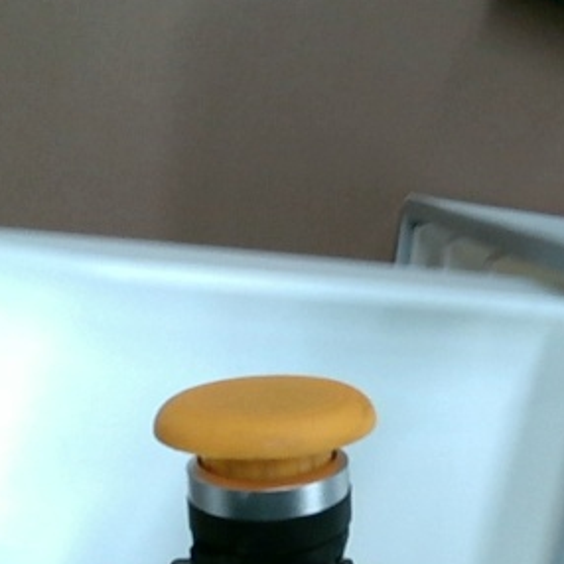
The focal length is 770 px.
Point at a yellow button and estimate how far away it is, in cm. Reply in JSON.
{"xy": [265, 428], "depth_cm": 13.4}
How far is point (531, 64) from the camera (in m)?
0.467
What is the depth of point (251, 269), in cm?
22.0
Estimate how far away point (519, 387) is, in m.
0.239
